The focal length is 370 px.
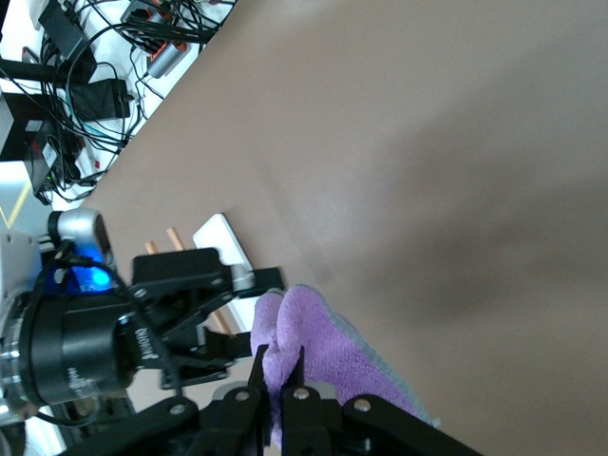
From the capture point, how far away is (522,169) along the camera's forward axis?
39.9 cm

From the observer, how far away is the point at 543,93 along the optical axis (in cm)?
37.5

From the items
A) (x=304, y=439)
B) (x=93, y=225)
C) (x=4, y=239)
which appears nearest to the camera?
(x=304, y=439)

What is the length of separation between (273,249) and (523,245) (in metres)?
0.372

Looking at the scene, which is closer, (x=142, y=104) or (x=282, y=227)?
(x=282, y=227)

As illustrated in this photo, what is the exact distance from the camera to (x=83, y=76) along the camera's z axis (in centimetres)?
85.0

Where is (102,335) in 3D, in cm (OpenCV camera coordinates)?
(-13.4, 7.0, 23.9)

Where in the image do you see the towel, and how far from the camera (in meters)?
(332, 351), 0.151 meters

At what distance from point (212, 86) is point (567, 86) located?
51.4cm

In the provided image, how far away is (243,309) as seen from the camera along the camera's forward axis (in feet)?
2.248

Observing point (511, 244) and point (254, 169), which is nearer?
point (511, 244)

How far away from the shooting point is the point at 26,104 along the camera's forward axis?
35.77 inches

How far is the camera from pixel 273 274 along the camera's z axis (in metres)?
0.290

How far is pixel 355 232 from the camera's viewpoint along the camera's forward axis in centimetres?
53.1

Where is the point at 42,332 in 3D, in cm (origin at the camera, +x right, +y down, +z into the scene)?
(-17.0, 6.6, 23.5)

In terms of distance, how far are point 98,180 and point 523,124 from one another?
3.067ft

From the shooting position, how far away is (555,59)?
0.365 metres

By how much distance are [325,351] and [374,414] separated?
0.048 m
